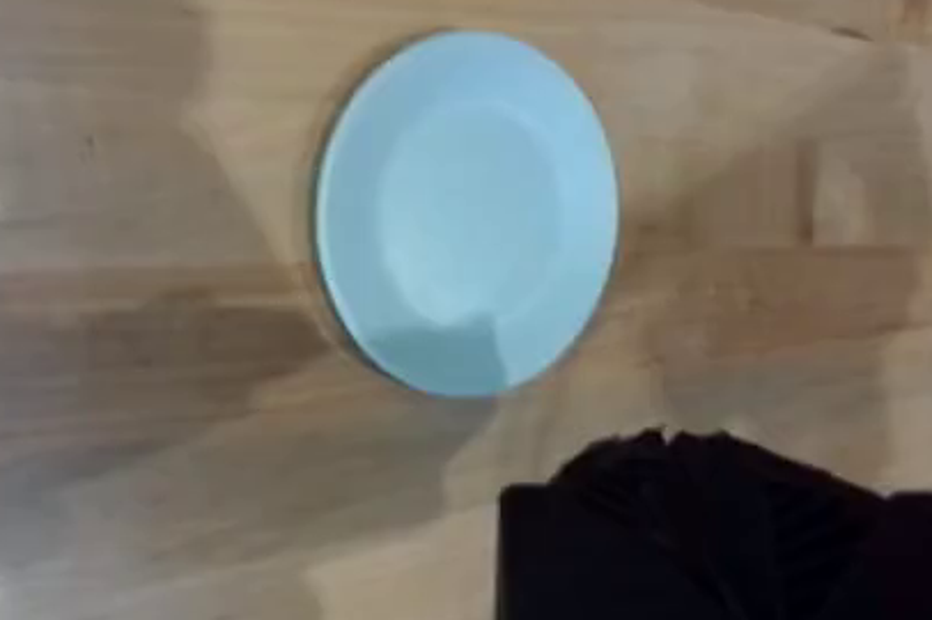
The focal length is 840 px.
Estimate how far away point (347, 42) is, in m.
0.24
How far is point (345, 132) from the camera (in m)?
0.24
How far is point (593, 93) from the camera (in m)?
0.29
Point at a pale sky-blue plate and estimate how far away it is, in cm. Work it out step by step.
Location: (469, 200)
Opposite edges: (466, 33), (466, 396)
Span in the image = 396 - 33 = 363 px
Real span ~ 11.4 cm
Depth = focal length * real span / span in the image = 840 * 11.4 / 363 = 26.4 cm
